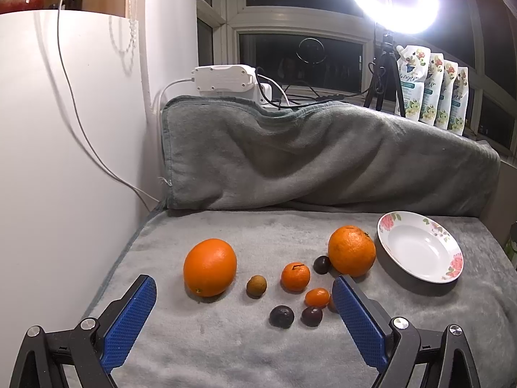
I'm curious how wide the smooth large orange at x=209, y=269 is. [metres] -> roughly 0.063 m
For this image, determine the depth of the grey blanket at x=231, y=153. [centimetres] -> roughly 38.4 cm
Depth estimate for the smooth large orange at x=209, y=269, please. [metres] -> roughly 0.241 m
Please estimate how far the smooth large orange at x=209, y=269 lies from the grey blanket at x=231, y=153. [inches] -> roughly 8.7 in
